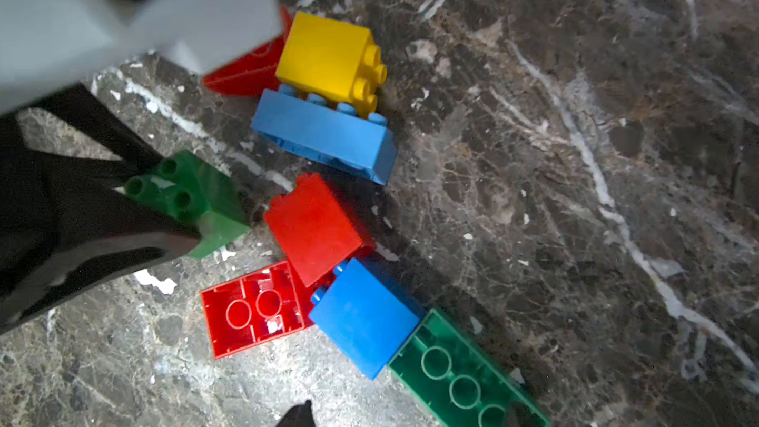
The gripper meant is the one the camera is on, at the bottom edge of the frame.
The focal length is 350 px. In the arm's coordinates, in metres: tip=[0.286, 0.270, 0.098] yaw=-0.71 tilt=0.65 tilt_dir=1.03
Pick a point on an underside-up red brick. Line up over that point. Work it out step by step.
Underside-up red brick: at (256, 313)
Where the gripper would land: (420, 369)
Gap right in the image ≈ -0.080 m
Gap up in the image ≈ 0.021 m
Image right, in the arm's axes = (cos(yaw), sin(yaw)) = (cos(-0.71), sin(-0.71)) = (0.758, -0.652)
Image up, in the arm's axes = (-sin(yaw), cos(yaw)) = (0.652, 0.758)
Move = gap right × image right + gap up × image up = -0.080 × (0.758, -0.652) + 0.021 × (0.652, 0.758) = (-0.047, 0.068) m
New position = tip + move = (0.286, 0.270) + (-0.047, 0.068) = (0.239, 0.338) m
Length of the move = √((-0.047)² + 0.068²) = 0.083 m
Already lined up (within 0.02 m)? 0.083 ≥ 0.02, so no
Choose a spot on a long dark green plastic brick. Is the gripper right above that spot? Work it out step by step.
Long dark green plastic brick: at (459, 387)
Where the gripper would land: (420, 369)
Gap right in the image ≈ 0.016 m
Gap up in the image ≈ -0.007 m
Image right, in the arm's axes = (cos(yaw), sin(yaw)) = (cos(-0.71), sin(-0.71)) = (0.758, -0.652)
Image up, in the arm's axes = (-sin(yaw), cos(yaw)) = (0.652, 0.758)
Move = gap right × image right + gap up × image up = 0.016 × (0.758, -0.652) + (-0.007) × (0.652, 0.758) = (0.008, -0.016) m
New position = tip + move = (0.286, 0.270) + (0.008, -0.016) = (0.294, 0.254) m
Length of the move = √(0.008² + (-0.016)²) = 0.018 m
Lined up (within 0.02 m)? 0.018 < 0.02, so yes
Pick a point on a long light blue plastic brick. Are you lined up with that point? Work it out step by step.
Long light blue plastic brick: at (327, 136)
Where the gripper would land: (420, 369)
Gap right in the image ≈ -0.042 m
Gap up in the image ≈ 0.096 m
Image right, in the arm's axes = (cos(yaw), sin(yaw)) = (cos(-0.71), sin(-0.71)) = (0.758, -0.652)
Image up, in the arm's axes = (-sin(yaw), cos(yaw)) = (0.652, 0.758)
Move = gap right × image right + gap up × image up = -0.042 × (0.758, -0.652) + 0.096 × (0.652, 0.758) = (0.031, 0.100) m
New position = tip + move = (0.286, 0.270) + (0.031, 0.100) = (0.317, 0.370) m
Length of the move = √(0.031² + 0.100²) = 0.105 m
Lined up (within 0.02 m)? 0.105 ≥ 0.02, so no
